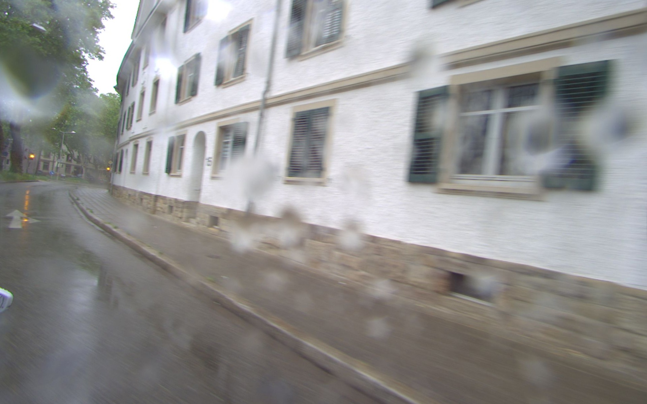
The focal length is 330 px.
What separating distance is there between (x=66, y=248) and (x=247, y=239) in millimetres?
3893

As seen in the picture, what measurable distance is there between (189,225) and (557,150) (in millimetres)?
11115

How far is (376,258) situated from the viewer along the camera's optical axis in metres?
5.99

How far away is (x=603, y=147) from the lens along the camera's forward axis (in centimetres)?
391

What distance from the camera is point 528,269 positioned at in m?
4.33

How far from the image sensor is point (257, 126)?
30.4 ft

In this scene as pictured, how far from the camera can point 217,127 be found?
10946 millimetres

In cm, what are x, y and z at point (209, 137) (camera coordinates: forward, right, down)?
(1139, -394, -242)

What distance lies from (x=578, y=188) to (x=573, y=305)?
4.48 ft

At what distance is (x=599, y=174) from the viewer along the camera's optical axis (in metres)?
3.95

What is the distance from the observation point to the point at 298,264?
24.2ft

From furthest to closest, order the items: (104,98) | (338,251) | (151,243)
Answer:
1. (104,98)
2. (151,243)
3. (338,251)

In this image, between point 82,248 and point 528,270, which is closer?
point 528,270

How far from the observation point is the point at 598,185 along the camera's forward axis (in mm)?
3938

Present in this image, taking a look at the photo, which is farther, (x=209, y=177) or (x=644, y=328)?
(x=209, y=177)

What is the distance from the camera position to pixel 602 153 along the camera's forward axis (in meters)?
3.92

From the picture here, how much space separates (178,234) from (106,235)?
189cm

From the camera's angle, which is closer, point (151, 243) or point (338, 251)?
point (338, 251)

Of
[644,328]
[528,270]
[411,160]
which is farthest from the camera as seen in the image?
[411,160]

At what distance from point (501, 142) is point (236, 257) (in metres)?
5.63

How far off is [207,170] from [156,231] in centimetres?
256

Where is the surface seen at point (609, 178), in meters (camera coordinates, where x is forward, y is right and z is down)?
(3.95, 3.38, -0.37)

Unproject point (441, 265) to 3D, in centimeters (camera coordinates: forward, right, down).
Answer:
(513, 180, 81)
